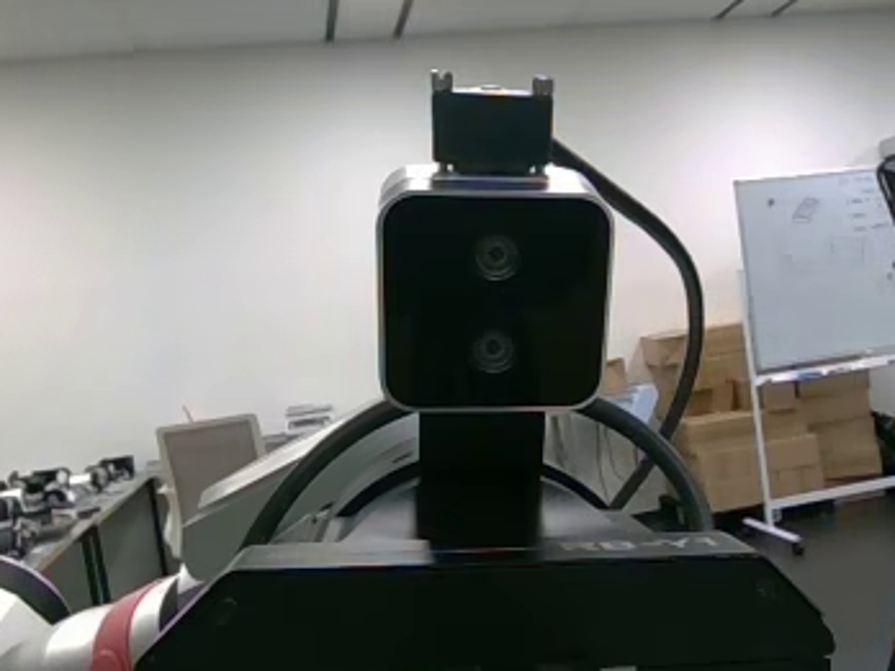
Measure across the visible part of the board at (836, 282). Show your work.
Actual size ≈ 88.2 cm
Opposite edges: (824, 174), (845, 358)
Size in the image = sqrt((845 - 824)^2 + (358 - 174)^2) = 185 px
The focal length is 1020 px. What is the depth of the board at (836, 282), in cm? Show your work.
Distance = focal length * actual size / size in the image = 1020 * 88.2 / 185 = 486.3 cm
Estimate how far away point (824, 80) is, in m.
5.613
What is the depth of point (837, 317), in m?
4.811
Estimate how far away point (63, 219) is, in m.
4.741
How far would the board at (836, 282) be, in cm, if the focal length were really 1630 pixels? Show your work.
Distance = focal length * actual size / size in the image = 1630 * 88.2 / 185 = 777.1 cm
